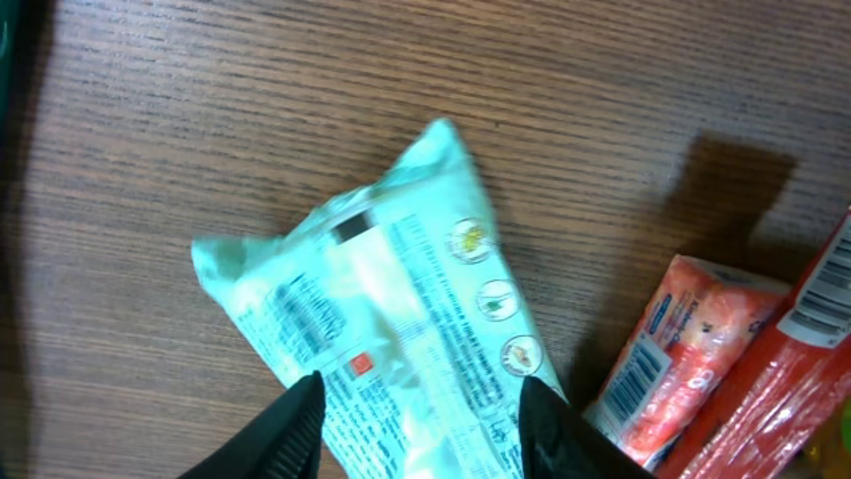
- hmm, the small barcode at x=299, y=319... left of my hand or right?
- It's left for the small barcode at x=299, y=319.
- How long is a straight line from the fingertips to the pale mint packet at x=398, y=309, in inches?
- Something like 1.3 inches.
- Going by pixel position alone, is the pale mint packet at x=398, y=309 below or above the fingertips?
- The pale mint packet at x=398, y=309 appears above the fingertips in the photo.
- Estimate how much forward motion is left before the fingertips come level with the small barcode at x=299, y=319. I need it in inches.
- Something like 1.2 inches.
